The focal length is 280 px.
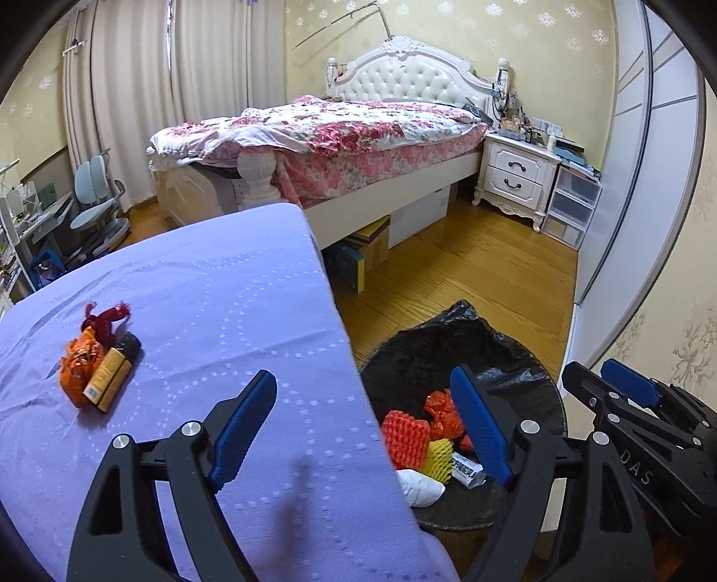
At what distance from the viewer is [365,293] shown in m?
1.102

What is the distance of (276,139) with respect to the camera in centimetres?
51.8

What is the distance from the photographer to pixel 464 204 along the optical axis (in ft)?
5.808

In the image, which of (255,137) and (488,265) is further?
(488,265)

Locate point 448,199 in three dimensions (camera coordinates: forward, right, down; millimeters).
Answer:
(1703, 595, -688)

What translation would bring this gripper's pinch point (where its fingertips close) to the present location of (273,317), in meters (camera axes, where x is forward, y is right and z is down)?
(0.068, -0.065, -0.022)

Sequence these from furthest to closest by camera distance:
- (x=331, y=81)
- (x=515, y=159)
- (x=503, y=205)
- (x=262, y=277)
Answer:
1. (x=331, y=81)
2. (x=503, y=205)
3. (x=515, y=159)
4. (x=262, y=277)

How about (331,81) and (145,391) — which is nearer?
(145,391)

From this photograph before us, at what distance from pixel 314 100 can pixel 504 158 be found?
164.7cm

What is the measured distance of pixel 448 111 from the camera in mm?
1266

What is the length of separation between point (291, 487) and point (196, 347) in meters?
0.125

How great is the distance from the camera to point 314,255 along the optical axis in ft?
0.844

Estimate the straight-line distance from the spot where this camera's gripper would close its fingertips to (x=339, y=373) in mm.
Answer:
37

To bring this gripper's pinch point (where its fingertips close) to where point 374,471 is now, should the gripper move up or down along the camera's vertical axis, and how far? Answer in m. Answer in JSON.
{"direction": "down", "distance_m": 0.051}

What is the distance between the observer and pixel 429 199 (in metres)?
1.360

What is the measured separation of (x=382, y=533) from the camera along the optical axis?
0.095 metres

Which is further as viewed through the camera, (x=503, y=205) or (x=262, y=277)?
(x=503, y=205)

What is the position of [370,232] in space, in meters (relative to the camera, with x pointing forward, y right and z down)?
(1.033, 0.039, -0.265)

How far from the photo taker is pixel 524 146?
4.243 feet

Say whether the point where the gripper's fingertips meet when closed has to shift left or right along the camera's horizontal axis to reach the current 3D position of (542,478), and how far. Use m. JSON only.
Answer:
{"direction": "right", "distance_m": 0.047}

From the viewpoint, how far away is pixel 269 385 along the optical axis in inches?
4.35

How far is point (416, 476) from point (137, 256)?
0.435 metres

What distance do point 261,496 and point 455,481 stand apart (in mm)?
282

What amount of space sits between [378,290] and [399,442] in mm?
870

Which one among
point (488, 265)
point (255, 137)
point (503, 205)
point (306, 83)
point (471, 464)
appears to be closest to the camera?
point (471, 464)

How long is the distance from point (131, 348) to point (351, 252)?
906 mm

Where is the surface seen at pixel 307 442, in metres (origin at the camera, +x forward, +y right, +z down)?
(0.131, -0.028, 0.075)
